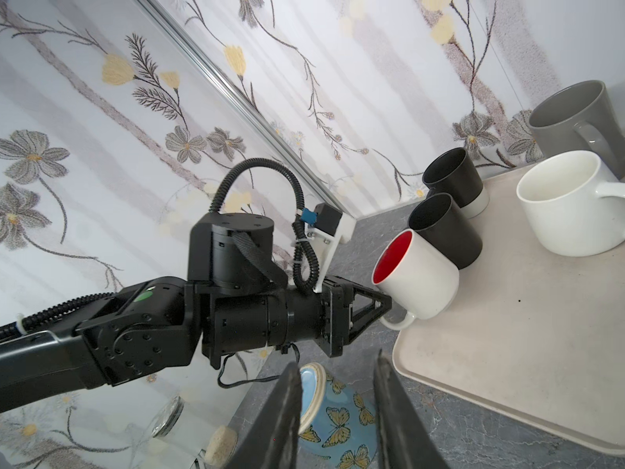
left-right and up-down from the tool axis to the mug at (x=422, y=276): Right by 105 millimeters; down by 104 millimeters.
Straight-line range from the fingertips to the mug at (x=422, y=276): 243 millimeters.
